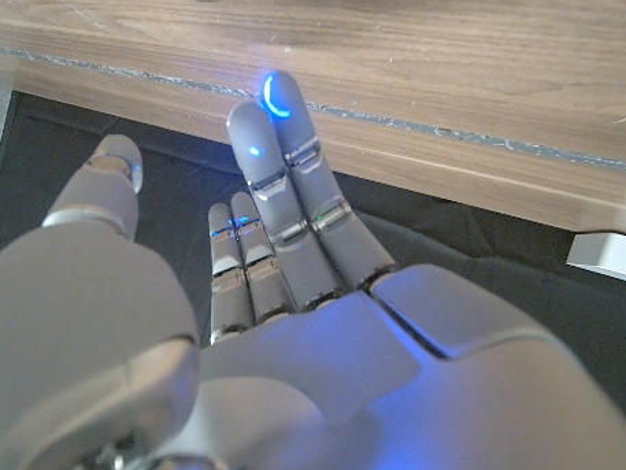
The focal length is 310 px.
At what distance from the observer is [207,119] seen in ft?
1.535

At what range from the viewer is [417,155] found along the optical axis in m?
0.373

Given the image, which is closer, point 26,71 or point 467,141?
point 467,141

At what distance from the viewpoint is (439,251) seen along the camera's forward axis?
1.758ft

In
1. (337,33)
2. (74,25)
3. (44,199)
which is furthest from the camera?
(44,199)

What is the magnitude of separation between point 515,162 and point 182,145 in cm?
55.9

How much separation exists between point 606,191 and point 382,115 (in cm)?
21.7

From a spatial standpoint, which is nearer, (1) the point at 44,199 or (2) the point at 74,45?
(2) the point at 74,45

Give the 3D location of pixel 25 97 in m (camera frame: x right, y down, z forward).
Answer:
(-0.778, -0.342, 0.730)

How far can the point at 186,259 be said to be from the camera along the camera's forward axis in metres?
0.595

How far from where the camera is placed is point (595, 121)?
0.734 feet

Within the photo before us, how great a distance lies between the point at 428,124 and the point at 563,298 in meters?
0.389

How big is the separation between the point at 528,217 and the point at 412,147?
25.5cm

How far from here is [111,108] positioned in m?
0.586

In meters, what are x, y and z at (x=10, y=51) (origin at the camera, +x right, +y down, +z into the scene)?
(-0.453, -0.253, 0.403)

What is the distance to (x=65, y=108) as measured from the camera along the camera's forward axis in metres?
0.694

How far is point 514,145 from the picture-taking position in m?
0.286

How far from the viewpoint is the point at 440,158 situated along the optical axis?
36.2 centimetres

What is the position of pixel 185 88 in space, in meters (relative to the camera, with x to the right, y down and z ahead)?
(-0.158, -0.165, 0.361)

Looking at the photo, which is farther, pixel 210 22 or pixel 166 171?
pixel 166 171

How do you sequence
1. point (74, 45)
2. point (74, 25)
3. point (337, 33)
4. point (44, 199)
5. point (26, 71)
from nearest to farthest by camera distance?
point (337, 33) < point (74, 25) < point (74, 45) < point (26, 71) < point (44, 199)

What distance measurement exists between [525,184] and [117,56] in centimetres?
46.4

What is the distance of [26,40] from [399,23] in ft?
1.498
